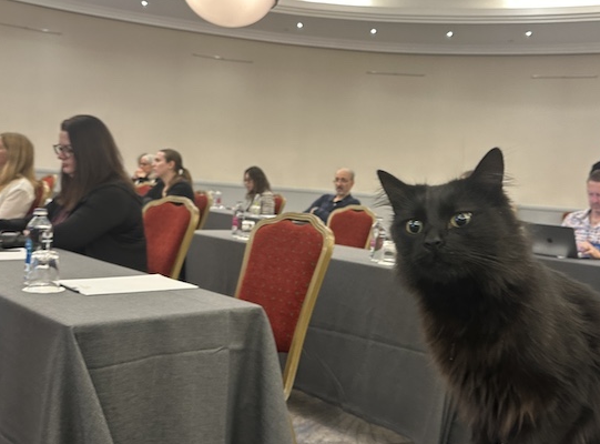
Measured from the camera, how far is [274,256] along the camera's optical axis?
226 centimetres

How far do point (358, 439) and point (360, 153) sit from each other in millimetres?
8515

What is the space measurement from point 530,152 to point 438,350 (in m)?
10.0

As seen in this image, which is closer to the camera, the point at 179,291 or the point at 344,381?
the point at 179,291

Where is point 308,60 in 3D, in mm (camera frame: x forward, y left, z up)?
(10778, -154, 2760)

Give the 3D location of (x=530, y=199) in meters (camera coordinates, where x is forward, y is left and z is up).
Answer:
(10.07, -3.72, 0.37)

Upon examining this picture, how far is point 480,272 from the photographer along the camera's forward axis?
74 centimetres

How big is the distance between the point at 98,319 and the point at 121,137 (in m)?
9.01

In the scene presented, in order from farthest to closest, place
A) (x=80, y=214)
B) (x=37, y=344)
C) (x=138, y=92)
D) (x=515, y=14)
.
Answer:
(x=138, y=92) → (x=515, y=14) → (x=80, y=214) → (x=37, y=344)

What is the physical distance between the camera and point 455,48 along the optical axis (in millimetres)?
10171

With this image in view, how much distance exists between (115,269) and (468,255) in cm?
154

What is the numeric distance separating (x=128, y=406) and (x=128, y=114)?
29.9 ft

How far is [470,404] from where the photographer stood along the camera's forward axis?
765 millimetres

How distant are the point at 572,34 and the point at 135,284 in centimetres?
889

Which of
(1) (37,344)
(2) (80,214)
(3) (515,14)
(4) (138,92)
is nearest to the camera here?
(1) (37,344)

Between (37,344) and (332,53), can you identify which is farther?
(332,53)

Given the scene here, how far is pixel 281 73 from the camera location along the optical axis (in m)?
10.7

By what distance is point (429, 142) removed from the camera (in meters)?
10.7

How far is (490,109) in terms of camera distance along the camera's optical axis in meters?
10.3

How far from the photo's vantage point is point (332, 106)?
1088 centimetres

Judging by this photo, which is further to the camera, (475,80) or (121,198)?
(475,80)

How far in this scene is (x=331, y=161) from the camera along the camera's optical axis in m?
10.9

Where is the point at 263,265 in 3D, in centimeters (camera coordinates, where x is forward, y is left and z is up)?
(227, 13, -16)
